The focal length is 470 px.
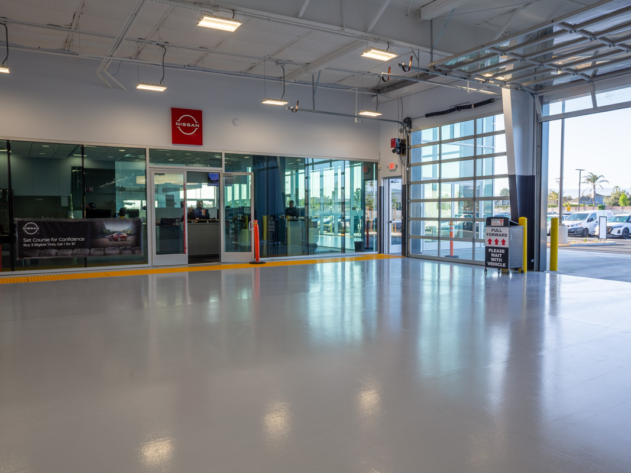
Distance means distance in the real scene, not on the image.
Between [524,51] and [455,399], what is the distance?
305 inches

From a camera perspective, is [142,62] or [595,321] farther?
[142,62]

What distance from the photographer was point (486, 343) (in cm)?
480

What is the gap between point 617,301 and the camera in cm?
705

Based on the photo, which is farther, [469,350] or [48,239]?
[48,239]

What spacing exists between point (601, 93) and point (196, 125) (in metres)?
8.68

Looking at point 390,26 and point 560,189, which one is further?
point 560,189

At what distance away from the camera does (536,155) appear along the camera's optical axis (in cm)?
1064

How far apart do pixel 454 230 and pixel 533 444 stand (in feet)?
32.3

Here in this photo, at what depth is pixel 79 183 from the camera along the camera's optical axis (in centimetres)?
1012

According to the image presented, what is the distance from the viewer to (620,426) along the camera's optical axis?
298 cm

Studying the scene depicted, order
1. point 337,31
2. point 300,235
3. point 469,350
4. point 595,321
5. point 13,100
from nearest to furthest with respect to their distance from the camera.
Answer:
point 469,350 → point 595,321 → point 337,31 → point 13,100 → point 300,235

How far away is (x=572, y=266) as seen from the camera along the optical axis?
11216mm

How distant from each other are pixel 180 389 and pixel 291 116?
10096 mm

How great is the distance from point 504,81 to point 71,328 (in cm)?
858

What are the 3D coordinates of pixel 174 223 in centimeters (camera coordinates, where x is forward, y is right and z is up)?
(1126, -341, 32)

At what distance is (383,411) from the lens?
3.16 metres

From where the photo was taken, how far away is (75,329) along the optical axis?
5.29m

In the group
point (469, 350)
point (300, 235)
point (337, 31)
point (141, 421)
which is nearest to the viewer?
point (141, 421)

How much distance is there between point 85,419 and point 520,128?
10110 mm

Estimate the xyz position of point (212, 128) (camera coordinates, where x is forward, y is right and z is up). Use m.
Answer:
(11.44, -2.53, 2.64)

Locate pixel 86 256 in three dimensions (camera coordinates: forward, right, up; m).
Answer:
(10.25, -5.04, -0.45)

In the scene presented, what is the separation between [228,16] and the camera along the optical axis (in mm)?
7272
